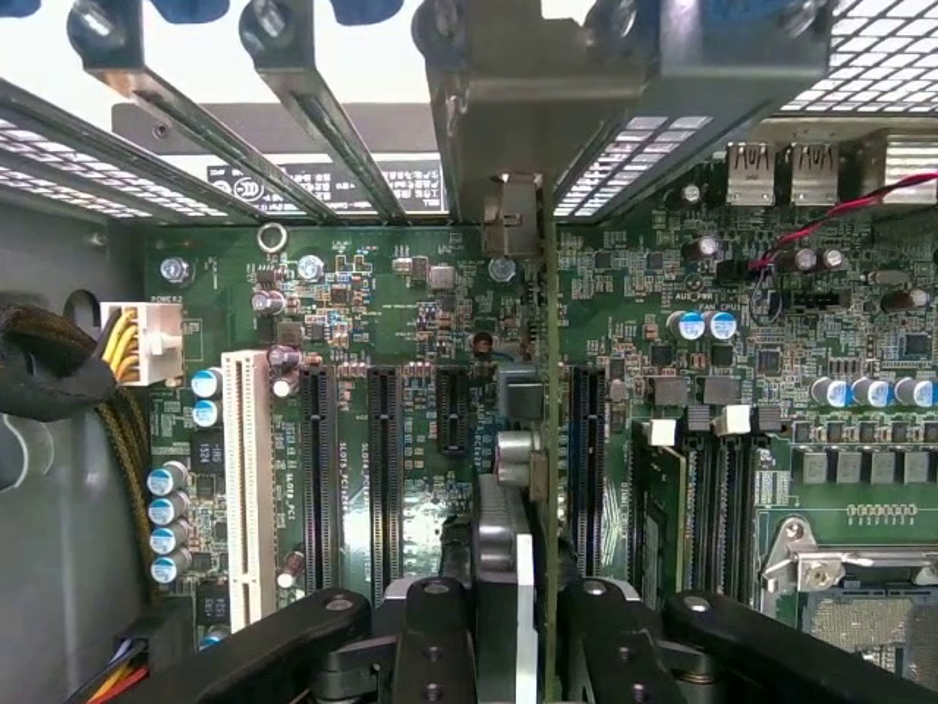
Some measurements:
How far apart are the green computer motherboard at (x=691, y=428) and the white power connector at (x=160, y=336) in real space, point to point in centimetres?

Around 15.1 centimeters

